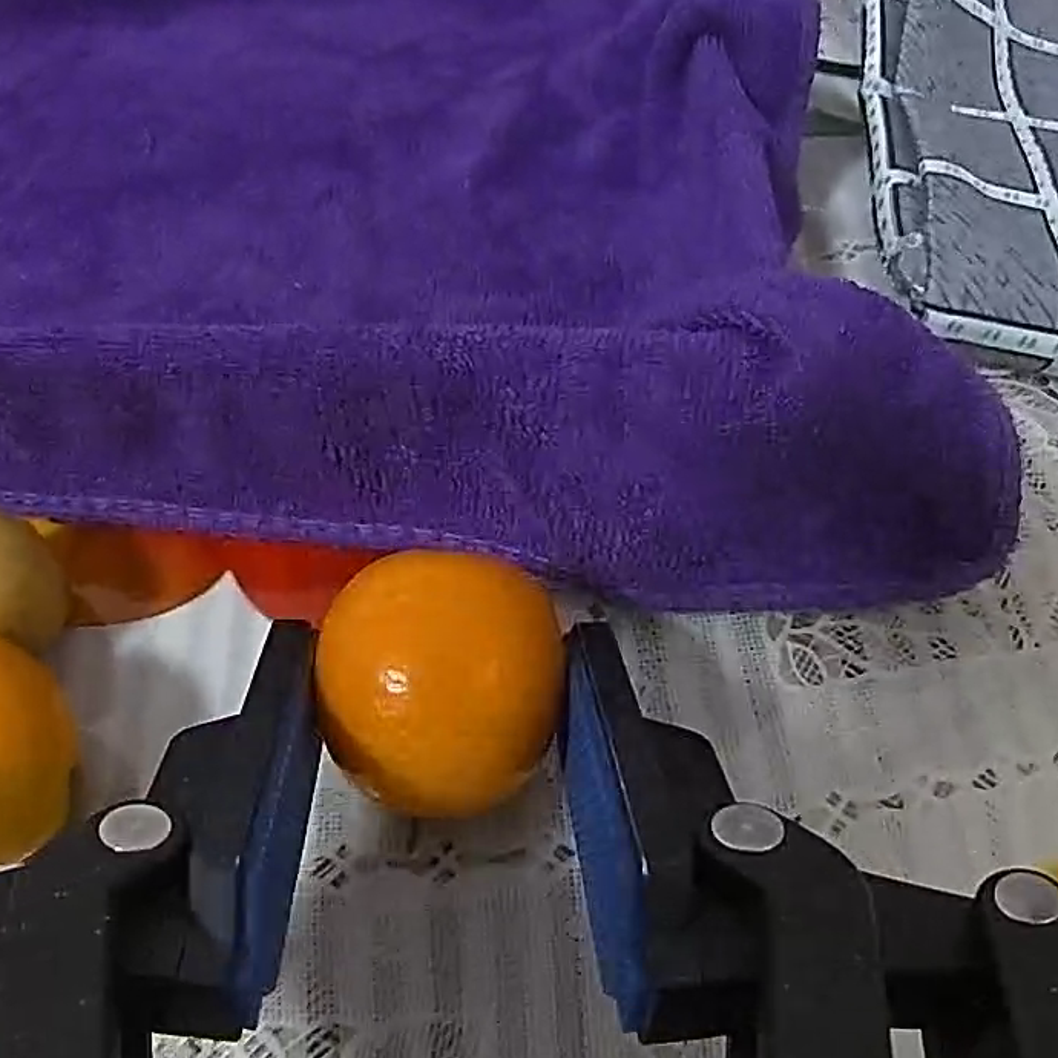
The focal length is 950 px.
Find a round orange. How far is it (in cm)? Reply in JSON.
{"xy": [442, 663], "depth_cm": 10.3}
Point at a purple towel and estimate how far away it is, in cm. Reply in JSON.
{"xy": [365, 220], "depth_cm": 20.7}
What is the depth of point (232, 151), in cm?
23.1
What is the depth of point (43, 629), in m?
0.136
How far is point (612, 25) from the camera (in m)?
0.239
